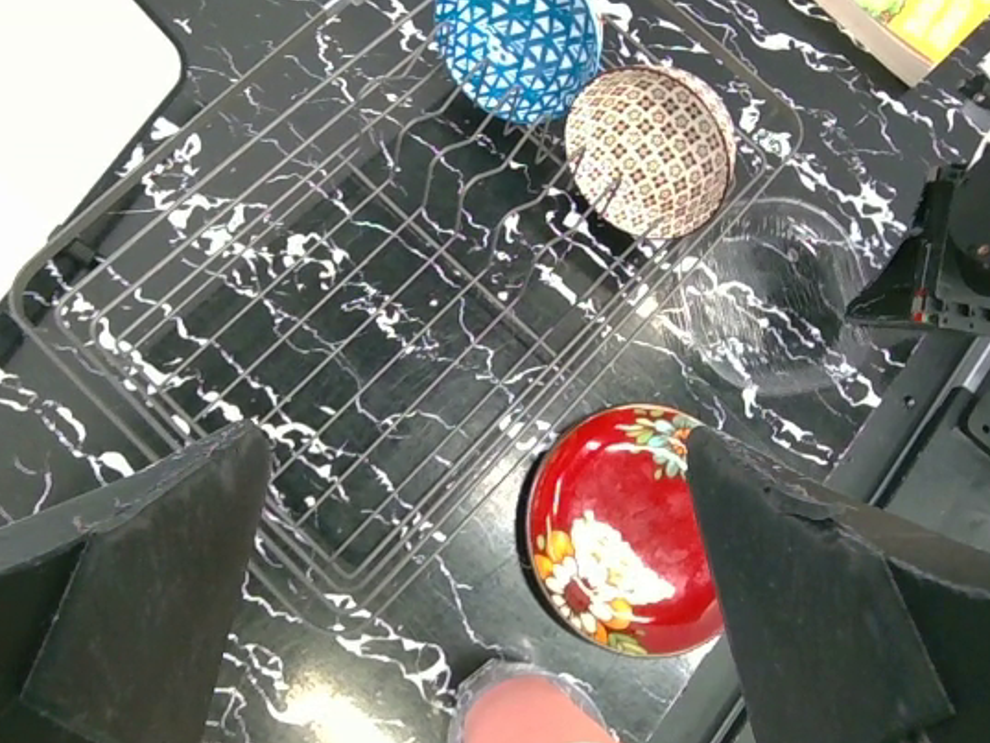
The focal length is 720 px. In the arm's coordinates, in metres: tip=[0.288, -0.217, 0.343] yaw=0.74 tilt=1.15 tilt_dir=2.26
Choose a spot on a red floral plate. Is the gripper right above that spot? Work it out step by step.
Red floral plate: pixel (616, 548)
Spot straight below the gripper: (425, 512)
Offset right in the picture ≈ 0.126 m
Offset up in the picture ≈ -0.020 m
Picture right, in the arm's axes = (cos(yaw), sin(yaw)) = (cos(0.74), sin(0.74)) = (0.738, 0.674)
Picture up, in the arm's axes = (-sin(yaw), cos(yaw)) = (-0.674, 0.738)
Move = offset right × picture right + offset up × picture up = 0.126 × (0.738, 0.674) + (-0.020) × (-0.674, 0.738) = (0.106, 0.070) m
Goal = tip + move = (0.288, -0.217) + (0.106, 0.070) = (0.394, -0.147) m
Length of the move = √(0.106² + 0.070²) = 0.127 m
Lined up (within 0.02 m)? 0.127 ≥ 0.02, so no
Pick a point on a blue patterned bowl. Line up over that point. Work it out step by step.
Blue patterned bowl: pixel (517, 17)
Spot straight below the gripper: (425, 512)
Offset right in the picture ≈ 0.043 m
Offset up in the picture ≈ 0.299 m
Picture right, in the arm's axes = (cos(yaw), sin(yaw)) = (cos(0.74), sin(0.74)) = (0.738, 0.674)
Picture up, in the arm's axes = (-sin(yaw), cos(yaw)) = (-0.674, 0.738)
Move = offset right × picture right + offset up × picture up = 0.043 × (0.738, 0.674) + 0.299 × (-0.674, 0.738) = (-0.170, 0.250) m
Goal = tip + move = (0.288, -0.217) + (-0.170, 0.250) = (0.118, 0.033) m
Length of the move = √((-0.170)² + 0.250²) = 0.302 m
Lined up already (within 0.02 m)? 0.302 ≥ 0.02, so no
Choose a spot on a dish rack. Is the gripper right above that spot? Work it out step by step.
Dish rack: pixel (353, 262)
Spot straight below the gripper: (425, 512)
Offset right in the picture ≈ -0.056 m
Offset up in the picture ≈ 0.167 m
Picture right, in the arm's axes = (cos(yaw), sin(yaw)) = (cos(0.74), sin(0.74)) = (0.738, 0.674)
Picture up, in the arm's axes = (-sin(yaw), cos(yaw)) = (-0.674, 0.738)
Move = offset right × picture right + offset up × picture up = -0.056 × (0.738, 0.674) + 0.167 × (-0.674, 0.738) = (-0.154, 0.086) m
Goal = tip + move = (0.288, -0.217) + (-0.154, 0.086) = (0.134, -0.131) m
Length of the move = √((-0.154)² + 0.086²) = 0.176 m
Lined up (within 0.02 m)? 0.176 ≥ 0.02, so no
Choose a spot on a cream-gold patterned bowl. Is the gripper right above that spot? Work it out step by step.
Cream-gold patterned bowl: pixel (648, 128)
Spot straight below the gripper: (425, 512)
Offset right in the picture ≈ 0.126 m
Offset up in the picture ≈ 0.228 m
Picture right, in the arm's axes = (cos(yaw), sin(yaw)) = (cos(0.74), sin(0.74)) = (0.738, 0.674)
Picture up, in the arm's axes = (-sin(yaw), cos(yaw)) = (-0.674, 0.738)
Move = offset right × picture right + offset up × picture up = 0.126 × (0.738, 0.674) + 0.228 × (-0.674, 0.738) = (-0.061, 0.253) m
Goal = tip + move = (0.288, -0.217) + (-0.061, 0.253) = (0.227, 0.036) m
Length of the move = √((-0.061)² + 0.253²) = 0.260 m
Lined up (within 0.02 m)? 0.260 ≥ 0.02, so no
